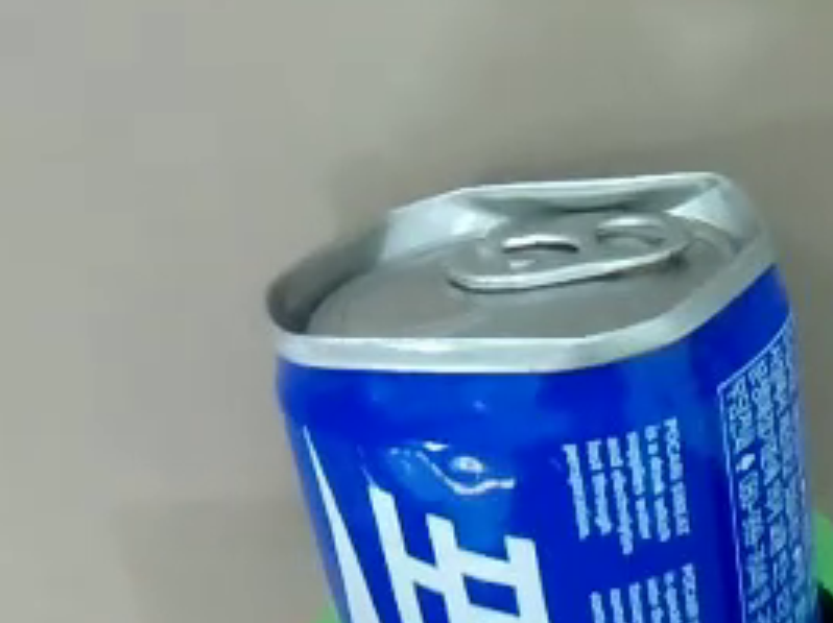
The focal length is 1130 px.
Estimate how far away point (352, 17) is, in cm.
13.4
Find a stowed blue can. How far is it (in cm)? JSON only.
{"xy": [540, 380], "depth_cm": 8.9}
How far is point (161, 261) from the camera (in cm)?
14.3
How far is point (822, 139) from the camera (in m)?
0.13
